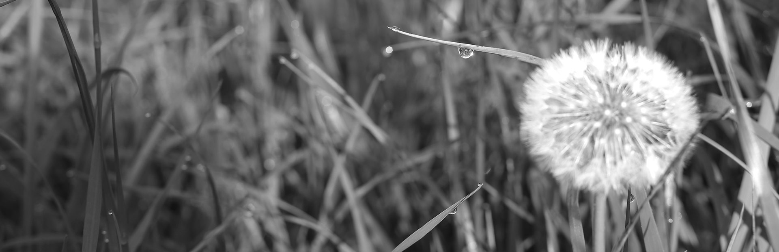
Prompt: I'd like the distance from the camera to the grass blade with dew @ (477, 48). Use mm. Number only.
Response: 165

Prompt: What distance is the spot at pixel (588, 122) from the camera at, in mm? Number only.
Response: 186

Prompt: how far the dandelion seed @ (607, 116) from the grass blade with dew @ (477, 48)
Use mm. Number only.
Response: 44

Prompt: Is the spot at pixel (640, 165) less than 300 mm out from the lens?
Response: yes

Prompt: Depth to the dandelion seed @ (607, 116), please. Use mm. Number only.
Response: 185

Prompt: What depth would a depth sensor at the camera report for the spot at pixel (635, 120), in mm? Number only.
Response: 187

